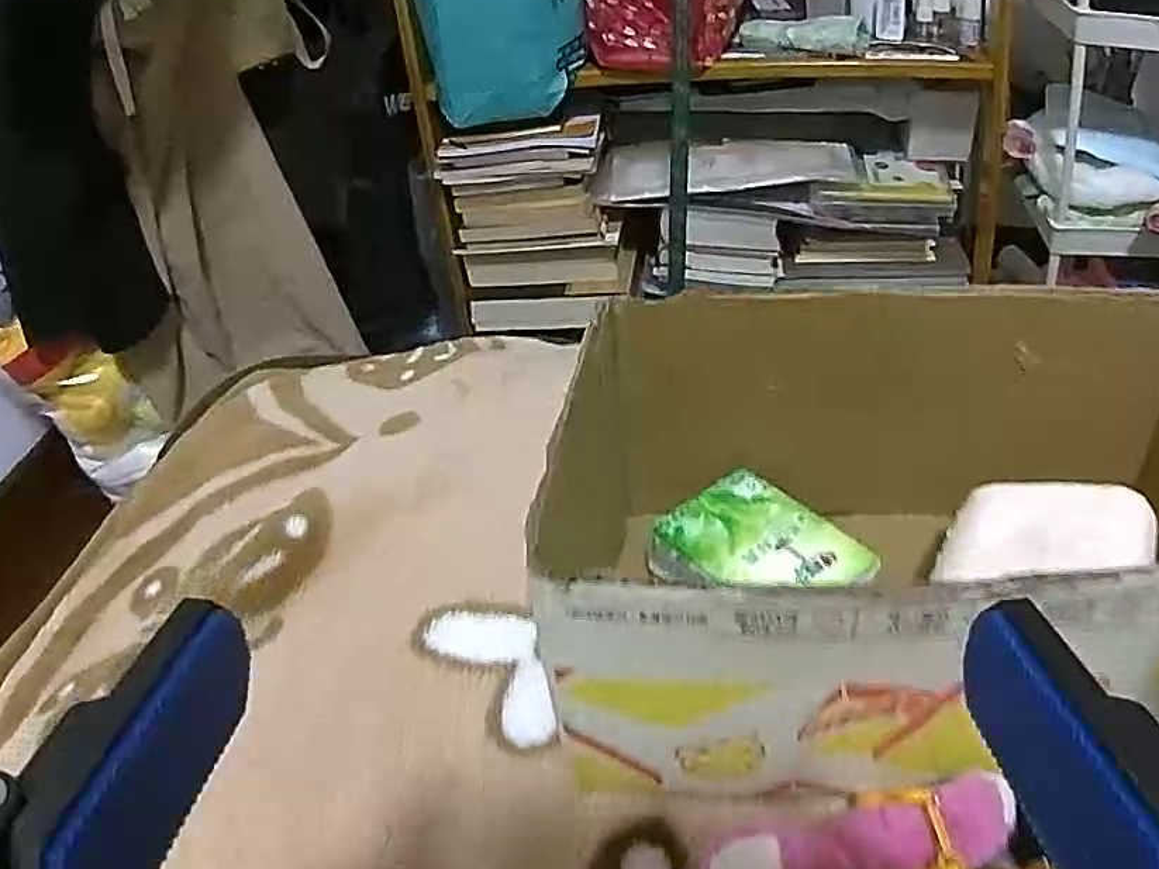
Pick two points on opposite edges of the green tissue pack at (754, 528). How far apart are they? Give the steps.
Real size ≈ 7.2 cm
Edges: (649, 528), (840, 528)
Size in pixels = 840 − 649 = 191 px
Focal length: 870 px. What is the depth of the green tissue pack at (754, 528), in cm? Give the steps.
Distance = focal length × real size ÷ size in pixels = 870 × 7.2 ÷ 191 = 32.8 cm
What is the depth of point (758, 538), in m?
0.31
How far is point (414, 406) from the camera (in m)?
0.47
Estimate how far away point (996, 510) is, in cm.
28.9
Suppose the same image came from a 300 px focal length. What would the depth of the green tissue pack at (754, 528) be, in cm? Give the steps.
Distance = focal length × real size ÷ size in pixels = 300 × 7.2 ÷ 191 = 11.3 cm
